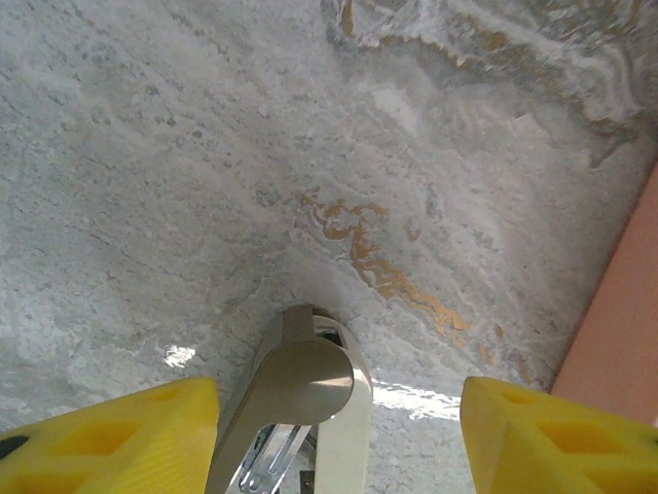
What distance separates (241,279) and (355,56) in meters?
0.077

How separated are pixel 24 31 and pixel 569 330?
0.636 feet

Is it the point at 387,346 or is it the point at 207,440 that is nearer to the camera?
the point at 207,440

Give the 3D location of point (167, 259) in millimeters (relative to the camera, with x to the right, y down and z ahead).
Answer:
(-52, 4, 126)

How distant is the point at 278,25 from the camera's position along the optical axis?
0.117 meters

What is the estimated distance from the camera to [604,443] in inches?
2.58

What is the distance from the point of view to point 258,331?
132 millimetres

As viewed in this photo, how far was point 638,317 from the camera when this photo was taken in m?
0.115

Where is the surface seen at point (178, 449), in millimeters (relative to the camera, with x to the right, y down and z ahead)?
(-28, 36, 72)

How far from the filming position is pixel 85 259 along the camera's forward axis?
124mm

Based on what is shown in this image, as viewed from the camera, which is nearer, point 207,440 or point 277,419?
point 207,440

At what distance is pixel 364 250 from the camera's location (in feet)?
0.427

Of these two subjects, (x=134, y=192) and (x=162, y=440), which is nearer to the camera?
(x=162, y=440)

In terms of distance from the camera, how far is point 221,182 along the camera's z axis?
0.123 meters

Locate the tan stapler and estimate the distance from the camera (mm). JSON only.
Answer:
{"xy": [298, 386], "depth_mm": 107}

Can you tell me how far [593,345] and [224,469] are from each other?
0.392ft

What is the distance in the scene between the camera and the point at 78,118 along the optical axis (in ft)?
0.385

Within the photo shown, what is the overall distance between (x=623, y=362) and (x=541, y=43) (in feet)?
0.322
